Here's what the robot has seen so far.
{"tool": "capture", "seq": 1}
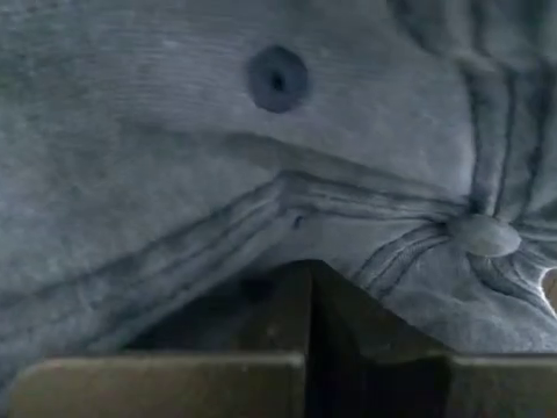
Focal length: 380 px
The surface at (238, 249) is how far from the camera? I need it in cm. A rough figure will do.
10 centimeters.
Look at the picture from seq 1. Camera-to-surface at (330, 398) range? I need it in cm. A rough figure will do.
8 centimeters.
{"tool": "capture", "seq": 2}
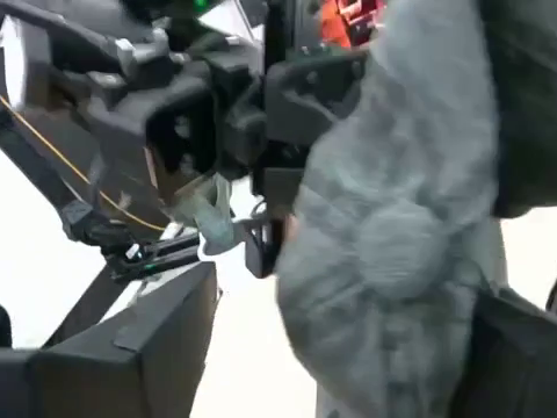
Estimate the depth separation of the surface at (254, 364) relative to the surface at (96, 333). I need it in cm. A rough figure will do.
34 centimeters.
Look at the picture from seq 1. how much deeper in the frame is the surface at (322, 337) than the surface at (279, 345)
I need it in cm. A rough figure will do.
2 centimeters.
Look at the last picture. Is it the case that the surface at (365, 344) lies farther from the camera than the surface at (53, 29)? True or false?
False.
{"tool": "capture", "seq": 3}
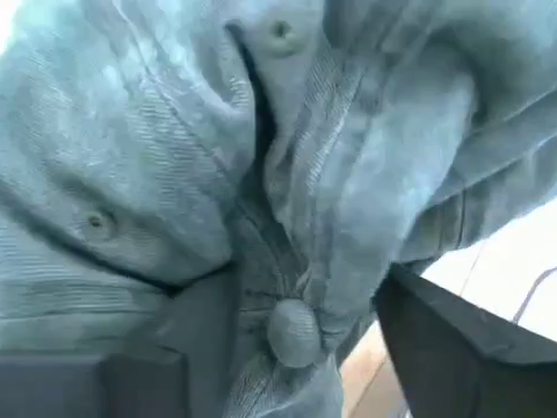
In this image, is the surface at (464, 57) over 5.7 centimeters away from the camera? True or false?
True.
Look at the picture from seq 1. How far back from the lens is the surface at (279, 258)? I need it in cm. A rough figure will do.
10 centimeters.
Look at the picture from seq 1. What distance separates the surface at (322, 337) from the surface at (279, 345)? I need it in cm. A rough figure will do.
3 centimeters.
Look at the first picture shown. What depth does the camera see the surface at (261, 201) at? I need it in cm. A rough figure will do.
10 centimeters.
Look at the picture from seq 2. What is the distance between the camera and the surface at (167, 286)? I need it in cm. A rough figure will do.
8 centimeters.
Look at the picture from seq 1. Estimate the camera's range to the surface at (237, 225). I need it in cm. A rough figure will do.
10 centimeters.
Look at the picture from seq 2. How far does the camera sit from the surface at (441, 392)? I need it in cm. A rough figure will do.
8 centimeters.
